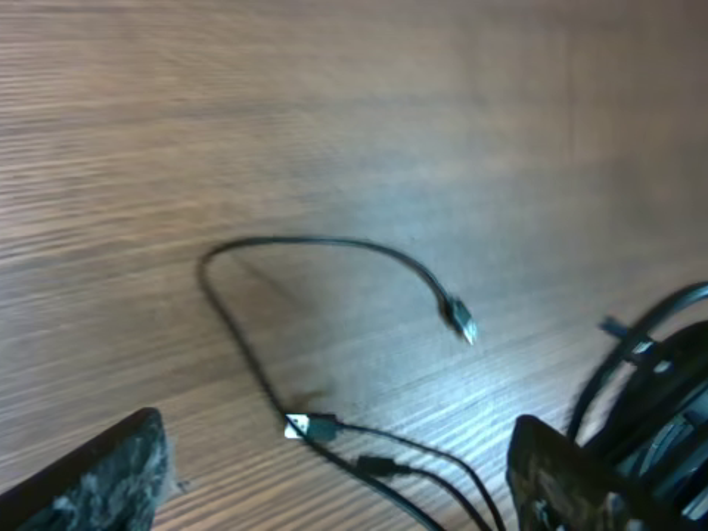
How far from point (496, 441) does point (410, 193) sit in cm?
19.7

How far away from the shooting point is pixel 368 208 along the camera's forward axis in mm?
283

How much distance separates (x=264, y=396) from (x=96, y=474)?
0.193 meters

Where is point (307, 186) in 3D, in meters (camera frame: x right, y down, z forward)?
(-0.026, -0.043, 0.263)

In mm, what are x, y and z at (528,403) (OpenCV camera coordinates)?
(135, 107, 371)

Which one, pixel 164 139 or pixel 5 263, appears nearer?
pixel 5 263

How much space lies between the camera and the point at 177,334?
23.3 centimetres

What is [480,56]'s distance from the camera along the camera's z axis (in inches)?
12.57

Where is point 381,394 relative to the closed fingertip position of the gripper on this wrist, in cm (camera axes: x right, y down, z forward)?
(2.0, 4.6, 20.3)

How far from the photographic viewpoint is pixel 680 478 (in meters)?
0.119

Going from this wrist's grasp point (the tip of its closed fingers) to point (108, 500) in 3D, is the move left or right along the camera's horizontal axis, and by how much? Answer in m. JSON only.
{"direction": "left", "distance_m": 0.037}

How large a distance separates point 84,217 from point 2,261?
0.036 m

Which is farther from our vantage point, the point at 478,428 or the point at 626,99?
the point at 626,99

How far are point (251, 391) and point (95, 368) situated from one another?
0.078 m

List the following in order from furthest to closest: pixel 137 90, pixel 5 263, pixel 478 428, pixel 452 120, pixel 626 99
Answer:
pixel 626 99 → pixel 478 428 → pixel 452 120 → pixel 137 90 → pixel 5 263

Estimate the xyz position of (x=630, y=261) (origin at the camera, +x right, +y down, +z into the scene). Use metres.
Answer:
(0.245, -0.003, 0.426)

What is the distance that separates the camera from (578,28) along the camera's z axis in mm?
368

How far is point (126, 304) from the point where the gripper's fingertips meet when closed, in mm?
163

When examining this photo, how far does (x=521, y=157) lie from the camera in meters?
0.346

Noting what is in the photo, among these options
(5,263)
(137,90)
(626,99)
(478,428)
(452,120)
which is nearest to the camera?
(5,263)

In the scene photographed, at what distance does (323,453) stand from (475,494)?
0.139 metres

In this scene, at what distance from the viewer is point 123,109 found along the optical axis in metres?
0.214

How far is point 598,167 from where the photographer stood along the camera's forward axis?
393 millimetres

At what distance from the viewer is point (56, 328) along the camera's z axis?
20.6cm

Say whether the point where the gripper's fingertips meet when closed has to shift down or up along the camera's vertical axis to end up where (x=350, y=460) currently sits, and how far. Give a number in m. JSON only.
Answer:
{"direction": "down", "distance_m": 0.085}

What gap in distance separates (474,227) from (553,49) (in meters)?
0.153

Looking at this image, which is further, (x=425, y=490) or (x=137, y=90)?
(x=425, y=490)
